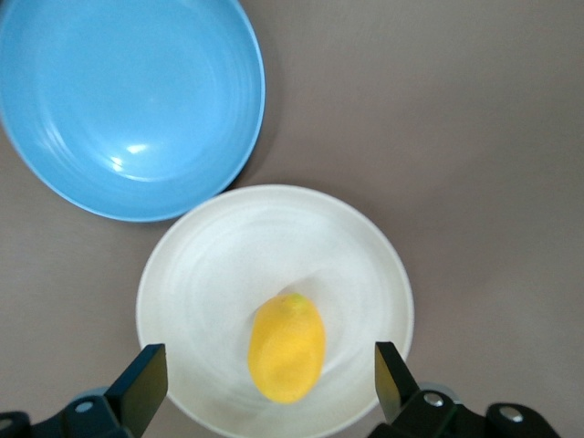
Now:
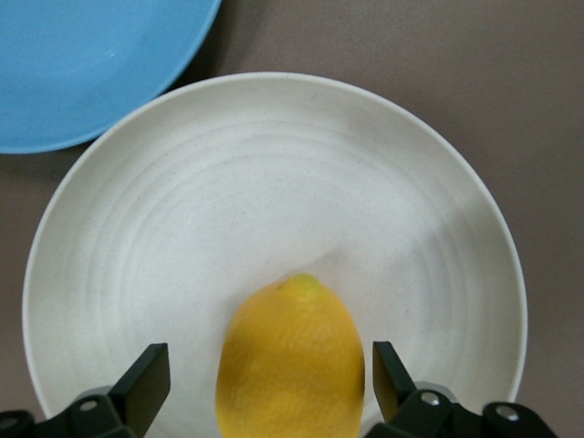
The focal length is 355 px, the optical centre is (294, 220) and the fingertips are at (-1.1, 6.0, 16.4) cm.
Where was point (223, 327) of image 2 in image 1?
[246, 317]
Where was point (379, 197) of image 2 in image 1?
[339, 247]
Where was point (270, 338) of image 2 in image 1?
[278, 327]
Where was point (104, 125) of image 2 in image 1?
[185, 208]
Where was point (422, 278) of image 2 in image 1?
[361, 293]
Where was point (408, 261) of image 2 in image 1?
[354, 283]
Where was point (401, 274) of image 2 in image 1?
[350, 290]
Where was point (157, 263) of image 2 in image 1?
[208, 280]
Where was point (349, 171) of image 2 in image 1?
[323, 232]
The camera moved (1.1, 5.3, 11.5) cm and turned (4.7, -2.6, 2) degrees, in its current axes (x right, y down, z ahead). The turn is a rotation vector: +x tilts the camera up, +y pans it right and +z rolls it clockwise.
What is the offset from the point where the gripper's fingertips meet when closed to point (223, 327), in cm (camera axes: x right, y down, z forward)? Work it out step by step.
Match in image 1: (246, 317)
Lens distortion: small
Without the rotation = (246, 317) rotated by (-4.7, 2.6, -2) degrees = (265, 350)
Disparity in x = 265 - 223 = 42 px
Pixels from centre = 265 - 294 = -29 px
Depth = (focal length × move right - pixels from centre × move ahead) / disparity = (355 × 1.1 - (-29) × 11.5) / 42 = (390.5 - (-333.5)) / 42 = 724 / 42 = 17.2 cm
Right of the camera = (x - centre x) × depth / focal length = (223 - 294) × 17.2 / 355 = -3.4 cm
Down from the camera = (y - centre y) × depth / focal length = (327 - 220) × 17.2 / 355 = 5.2 cm
From the fingertips = (right, down, depth) - fingertips = (-3.4, 5.2, 17.2) - (-1.1, 6.0, 16.4) = (-2.3, -0.8, 0.8) cm
If I closed now, would that point be between the fingertips? maybe
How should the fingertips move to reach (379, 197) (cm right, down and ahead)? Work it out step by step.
Match in image 1: (339, 247)
Lens distortion: small
Without the rotation = (339, 247) rotated by (-4.7, 2.6, -2) degrees = (357, 275)
Disparity in y = 275 - 197 = 78 px
Pixels from centre = 275 - 220 = 55 px
Depth = (focal length × move down - pixels from centre × move ahead) / disparity = (355 × 5.3 - 55 × 11.5) / 78 = (1881.5 - 632.5) / 78 = 1249 / 78 = 16.0 cm
Right of the camera = (x - centre x) × depth / focal length = (379 - 294) × 16.0 / 355 = 3.8 cm
Down from the camera = (y - centre y) × depth / focal length = (197 - 220) × 16.0 / 355 = -1.0 cm
From the fingertips = (right, down, depth) - fingertips = (3.8, -1.0, 16.0) - (-1.1, 6.0, 16.4) = (4.9, -7.0, -0.4) cm
If I closed now, would that point be between the fingertips? no
